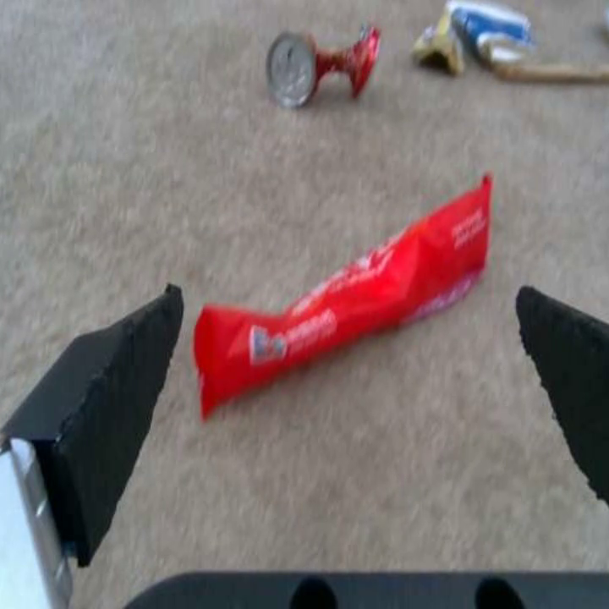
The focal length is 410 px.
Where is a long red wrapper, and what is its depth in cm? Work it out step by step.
Location: (426, 267)
Edges: (197, 365), (488, 231)
Span in the image = √((488 - 197)² + (365 - 231)²) = 320 px
True span ≈ 21.0 cm
Depth = focal length · true span / span in the image = 410 · 21.0 / 320 = 26.9 cm
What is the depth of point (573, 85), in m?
0.511
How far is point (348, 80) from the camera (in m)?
0.459
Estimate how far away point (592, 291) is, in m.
0.316
